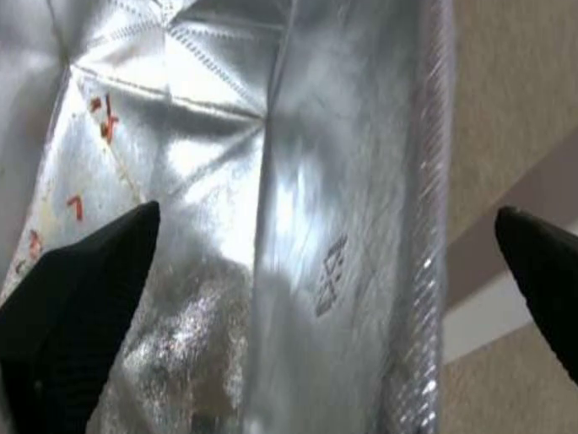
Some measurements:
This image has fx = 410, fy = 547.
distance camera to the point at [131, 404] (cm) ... 30.2
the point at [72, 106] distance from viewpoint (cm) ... 36.7
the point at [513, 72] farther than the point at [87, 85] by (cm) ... 12.7
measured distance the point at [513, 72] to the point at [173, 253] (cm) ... 43.9
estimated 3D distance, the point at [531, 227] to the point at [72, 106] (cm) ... 37.7
